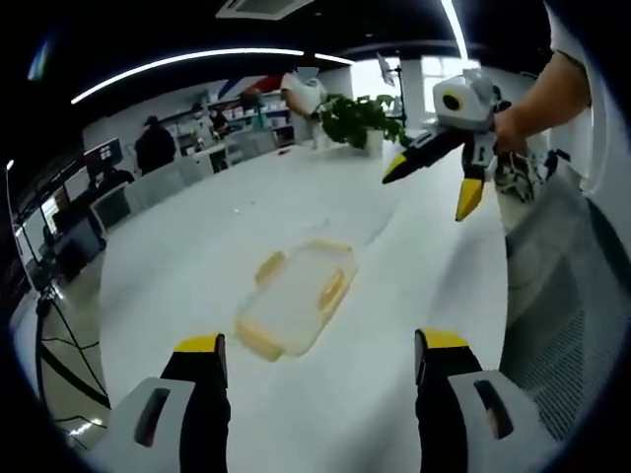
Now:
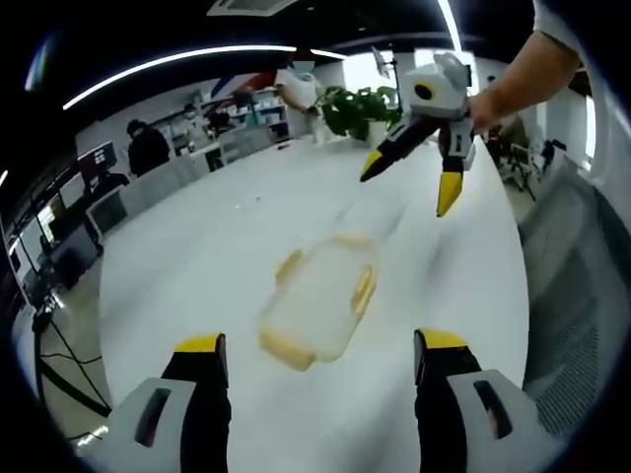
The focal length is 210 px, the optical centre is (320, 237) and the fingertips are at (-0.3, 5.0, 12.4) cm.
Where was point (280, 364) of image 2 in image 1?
[253, 355]
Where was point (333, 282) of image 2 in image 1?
[308, 284]
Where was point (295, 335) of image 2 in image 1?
[269, 330]
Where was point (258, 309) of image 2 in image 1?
[237, 306]
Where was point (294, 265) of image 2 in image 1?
[276, 267]
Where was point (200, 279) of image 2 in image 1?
[193, 277]
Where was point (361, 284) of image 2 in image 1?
[330, 286]
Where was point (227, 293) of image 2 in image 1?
[214, 290]
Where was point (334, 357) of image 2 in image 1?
[302, 352]
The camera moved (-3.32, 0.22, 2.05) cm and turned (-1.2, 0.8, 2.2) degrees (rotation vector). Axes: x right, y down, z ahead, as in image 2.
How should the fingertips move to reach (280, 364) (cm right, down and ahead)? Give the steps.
Match in image 1: (253, 355)
Lens distortion: too large to triangulate
Depth ≈ 18.0 cm
Right of the camera ≈ -4.0 cm
Down from the camera ≈ 12.7 cm
From the fingertips = (right, down, depth) − fingertips = (-4.0, 12.7, 18.0) − (-0.3, 5.0, 12.4) = (-3.7, 7.7, 5.6) cm
Would the fingertips close on that exact spot? no
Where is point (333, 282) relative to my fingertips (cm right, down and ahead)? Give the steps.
Match in image 1: (308, 284)
Lens distortion: small
Corrected for the turn = (308, 284) rotated by (1.2, -0.8, -2.2) degrees = (307, 280)
Parallax in x = 307 − 333 = -26 px
Pixels from centre = 307 − 320 = -13 px
Depth = (focal length × move right − pixels from centre × move ahead) / parallax = (210 × (-3.32) − (-13) × 2.05) / (-26) = (-697.2 − (-26.65)) / (-26) = -670.55 / (-26) = 25.8 cm
Right of the camera = (x − centre x) × depth / focal length = (333 − 320) × 25.8 / 210 = 1.6 cm
Down from the camera = (y − centre y) × depth / focal length = (282 − 237) × 25.8 / 210 = 5.5 cm
From the fingertips = (right, down, depth) − fingertips = (1.6, 5.5, 25.8) − (-0.3, 5.0, 12.4) = (1.9, 0.5, 13.4) cm
Would the fingertips close on that exact spot? no
